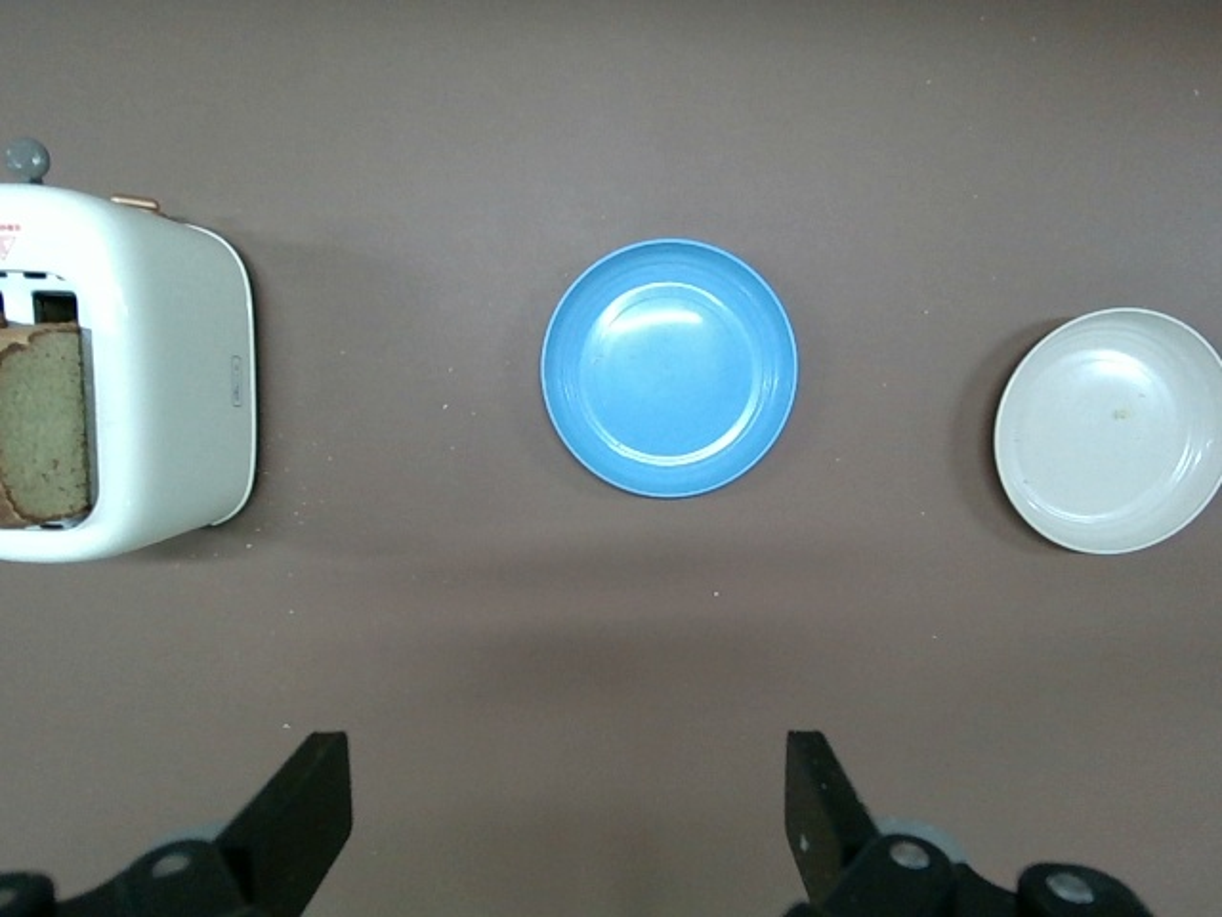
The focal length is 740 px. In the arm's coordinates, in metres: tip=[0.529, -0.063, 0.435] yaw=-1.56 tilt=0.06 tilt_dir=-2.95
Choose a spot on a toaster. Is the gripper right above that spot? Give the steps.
Toaster: pixel (155, 287)
Spot straight below the gripper: (598, 464)
Offset right in the image: about -0.269 m
Offset up in the image: about 0.131 m
Image right, in the arm's axes = (cos(yaw), sin(yaw)) = (cos(-1.56), sin(-1.56)) = (0.011, -1.000)
Image up, in the arm's axes = (-sin(yaw), cos(yaw)) = (1.000, 0.011)
Move = offset right * image right + offset up * image up = -0.269 * (0.011, -1.000) + 0.131 * (1.000, 0.011) = (0.128, 0.270) m
Target = tip + move = (0.529, -0.063) + (0.128, 0.270) = (0.657, 0.207) m
Distance to move = sqrt(0.128^2 + 0.270^2) = 0.299 m
Lined up (within 0.02 m)? 0.299 >= 0.02, so no
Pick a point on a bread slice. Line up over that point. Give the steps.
Bread slice: pixel (44, 447)
Spot straight below the gripper: (598, 464)
Offset right in the image: about -0.300 m
Offset up in the image: about 0.040 m
Image right, in the arm's axes = (cos(yaw), sin(yaw)) = (cos(-1.56), sin(-1.56)) = (0.011, -1.000)
Image up, in the arm's axes = (-sin(yaw), cos(yaw)) = (1.000, 0.011)
Move = offset right * image right + offset up * image up = -0.300 * (0.011, -1.000) + 0.040 * (1.000, 0.011) = (0.037, 0.300) m
Target = tip + move = (0.529, -0.063) + (0.037, 0.300) = (0.566, 0.237) m
Distance to move = sqrt(0.037^2 + 0.300^2) = 0.302 m
Already lined up (within 0.02 m)? 0.302 >= 0.02, so no
